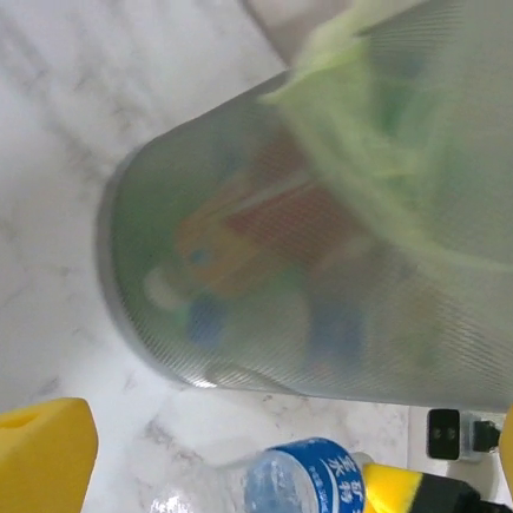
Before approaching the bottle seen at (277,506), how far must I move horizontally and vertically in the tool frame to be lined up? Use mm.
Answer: Move the gripper 12 millimetres left and 174 millimetres down.
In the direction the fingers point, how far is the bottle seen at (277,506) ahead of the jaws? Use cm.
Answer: Around 10 centimetres to go.
